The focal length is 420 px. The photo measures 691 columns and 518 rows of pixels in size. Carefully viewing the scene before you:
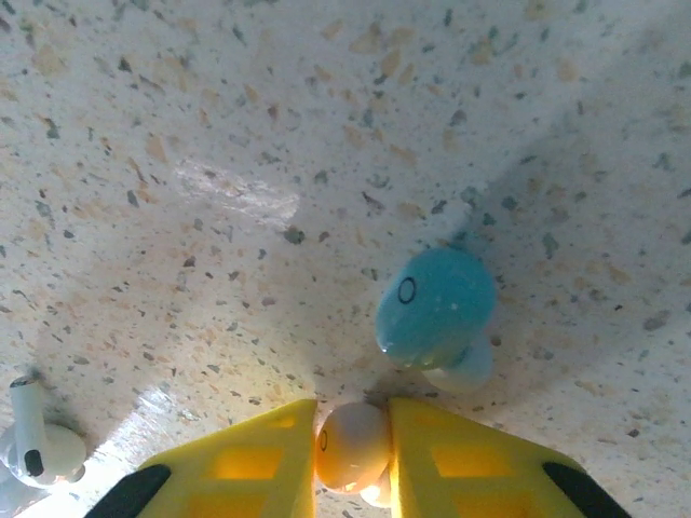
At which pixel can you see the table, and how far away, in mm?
[325, 130], 64 mm

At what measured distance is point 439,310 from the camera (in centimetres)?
6.1

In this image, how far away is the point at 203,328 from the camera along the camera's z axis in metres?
0.090

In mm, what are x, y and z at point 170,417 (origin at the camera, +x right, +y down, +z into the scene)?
(-46, 40, 109)

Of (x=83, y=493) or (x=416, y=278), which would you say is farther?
(x=83, y=493)

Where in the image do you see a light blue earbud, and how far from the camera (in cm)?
(434,308), 6.1 cm

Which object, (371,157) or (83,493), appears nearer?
(371,157)

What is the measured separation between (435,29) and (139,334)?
0.279 feet

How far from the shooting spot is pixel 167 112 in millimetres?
67

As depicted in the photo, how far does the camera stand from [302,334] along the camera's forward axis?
0.086 metres

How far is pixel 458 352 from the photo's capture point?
2.61 inches

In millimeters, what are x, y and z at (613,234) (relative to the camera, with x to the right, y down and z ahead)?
(41, -4, 64)

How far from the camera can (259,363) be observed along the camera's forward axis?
0.092m

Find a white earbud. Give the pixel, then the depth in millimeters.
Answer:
(38, 442), 108 millimeters

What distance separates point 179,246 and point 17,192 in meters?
0.034

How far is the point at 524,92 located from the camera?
56mm

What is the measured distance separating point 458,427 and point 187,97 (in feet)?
0.233

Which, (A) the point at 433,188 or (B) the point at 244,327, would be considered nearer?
(A) the point at 433,188

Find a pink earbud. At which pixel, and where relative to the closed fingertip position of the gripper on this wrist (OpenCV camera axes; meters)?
(351,445), offset (-0.001, 0.001, -0.011)

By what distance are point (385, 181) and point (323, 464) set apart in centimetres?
5.7

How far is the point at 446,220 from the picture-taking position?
6.8cm
